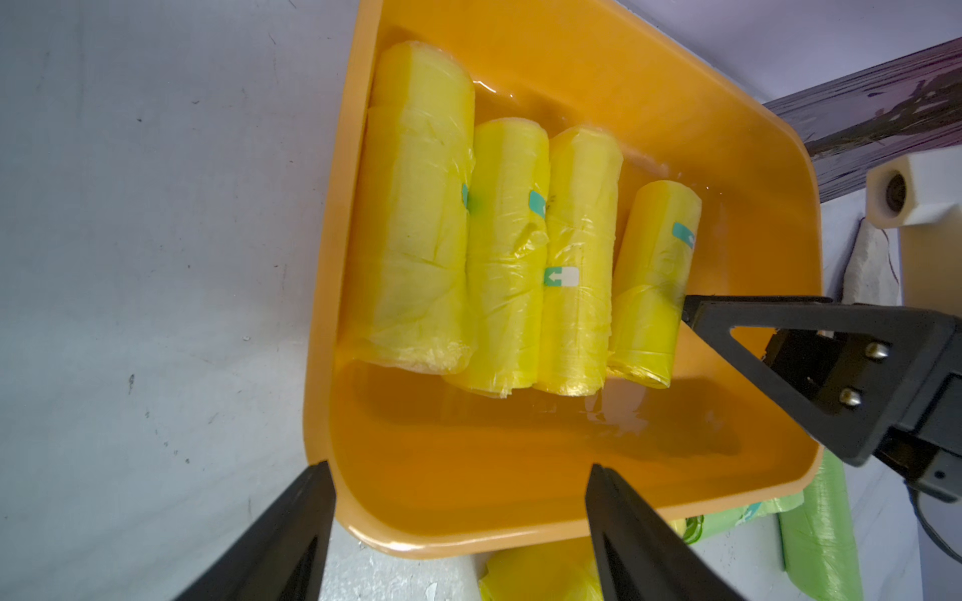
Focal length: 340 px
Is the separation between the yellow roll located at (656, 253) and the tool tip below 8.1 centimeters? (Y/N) N
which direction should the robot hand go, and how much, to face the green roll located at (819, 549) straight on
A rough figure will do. Right 32 centimeters, then down 24 centimeters
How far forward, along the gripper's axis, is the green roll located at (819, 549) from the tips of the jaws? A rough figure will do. About 11 centimeters
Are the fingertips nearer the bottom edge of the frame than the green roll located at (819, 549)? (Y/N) N
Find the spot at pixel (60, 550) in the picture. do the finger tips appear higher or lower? Higher
